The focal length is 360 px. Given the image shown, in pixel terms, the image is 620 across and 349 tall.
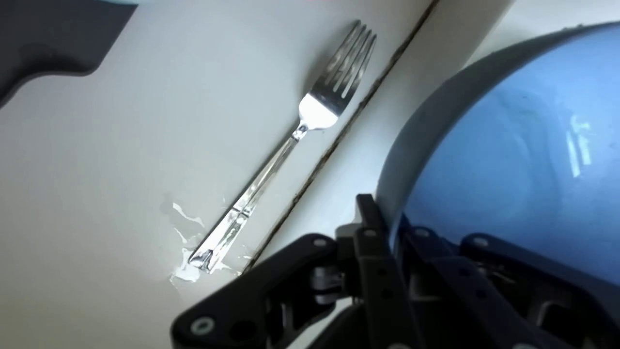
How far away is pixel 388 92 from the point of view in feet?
0.79

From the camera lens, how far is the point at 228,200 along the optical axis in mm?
246

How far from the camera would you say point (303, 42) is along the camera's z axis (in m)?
0.22

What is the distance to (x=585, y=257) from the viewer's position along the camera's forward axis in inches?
7.21

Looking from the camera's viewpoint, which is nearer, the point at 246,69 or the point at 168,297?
the point at 246,69

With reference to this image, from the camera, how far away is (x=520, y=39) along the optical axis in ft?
0.80

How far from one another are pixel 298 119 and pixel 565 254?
16.9 cm

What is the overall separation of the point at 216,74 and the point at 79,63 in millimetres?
70

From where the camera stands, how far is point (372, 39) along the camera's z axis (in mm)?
228

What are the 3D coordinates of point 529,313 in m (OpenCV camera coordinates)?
(0.064, 0.041, 0.106)

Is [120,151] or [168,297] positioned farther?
[168,297]

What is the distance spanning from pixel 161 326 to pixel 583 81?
301 millimetres

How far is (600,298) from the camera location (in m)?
0.09

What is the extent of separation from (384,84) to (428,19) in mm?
49

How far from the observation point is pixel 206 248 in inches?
10.01

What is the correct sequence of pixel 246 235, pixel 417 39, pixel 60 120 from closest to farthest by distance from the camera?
pixel 60 120
pixel 417 39
pixel 246 235

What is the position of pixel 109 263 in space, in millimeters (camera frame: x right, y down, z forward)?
(-139, 60, 244)

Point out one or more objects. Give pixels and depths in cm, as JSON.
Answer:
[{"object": "counter", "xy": [120, 159], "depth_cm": 22.2}]
